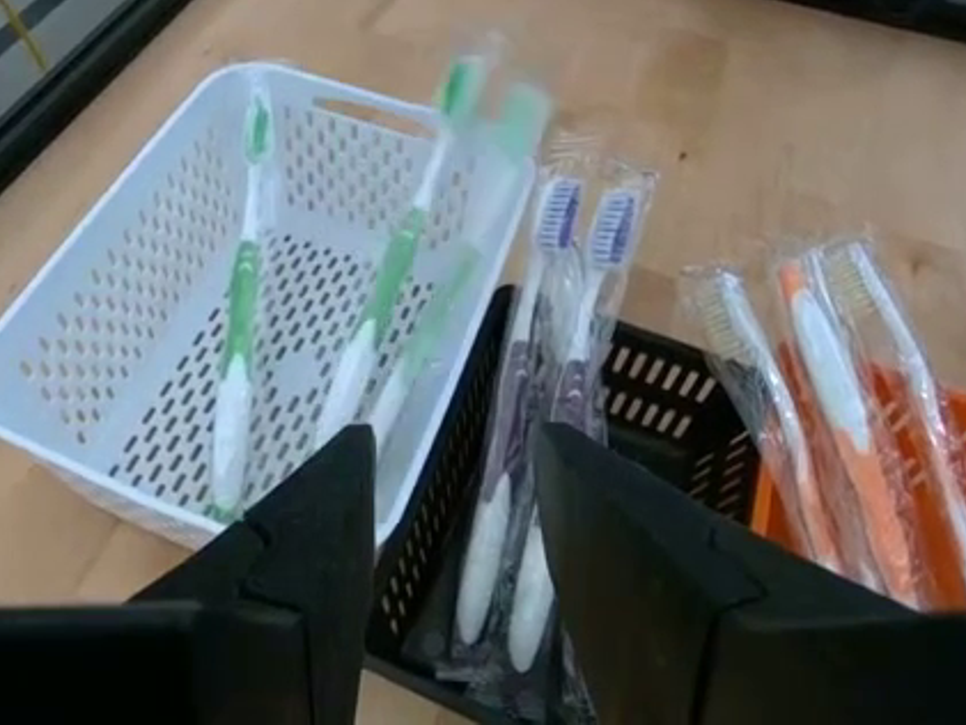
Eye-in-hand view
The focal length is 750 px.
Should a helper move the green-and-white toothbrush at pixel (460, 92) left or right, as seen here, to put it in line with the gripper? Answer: left
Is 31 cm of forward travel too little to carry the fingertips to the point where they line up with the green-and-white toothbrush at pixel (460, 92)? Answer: No.
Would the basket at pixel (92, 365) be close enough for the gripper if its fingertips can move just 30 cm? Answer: Yes.
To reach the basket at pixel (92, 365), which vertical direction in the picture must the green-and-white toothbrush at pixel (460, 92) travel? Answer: down
